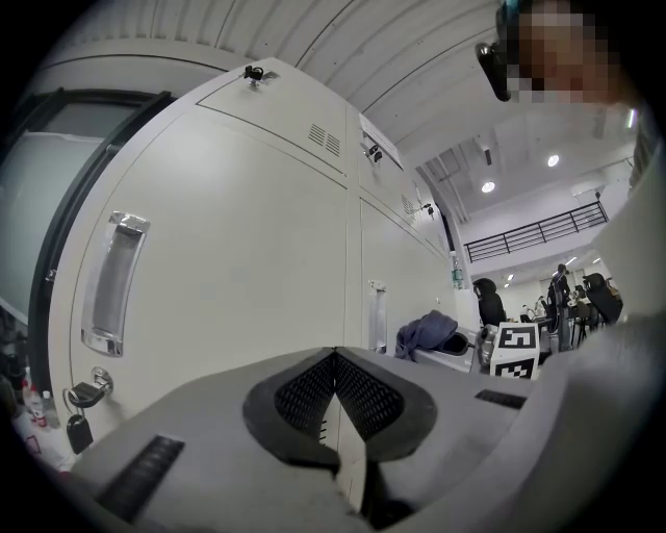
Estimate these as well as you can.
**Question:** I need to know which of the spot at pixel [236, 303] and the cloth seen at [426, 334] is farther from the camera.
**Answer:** cloth seen at [426, 334]

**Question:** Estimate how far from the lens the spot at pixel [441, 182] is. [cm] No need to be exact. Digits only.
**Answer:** 367

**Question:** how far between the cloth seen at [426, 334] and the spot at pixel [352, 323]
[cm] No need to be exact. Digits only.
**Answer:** 12

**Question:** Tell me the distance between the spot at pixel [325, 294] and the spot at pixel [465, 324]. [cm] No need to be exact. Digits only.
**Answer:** 70

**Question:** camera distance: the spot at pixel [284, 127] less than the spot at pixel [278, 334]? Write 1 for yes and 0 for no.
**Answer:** 0

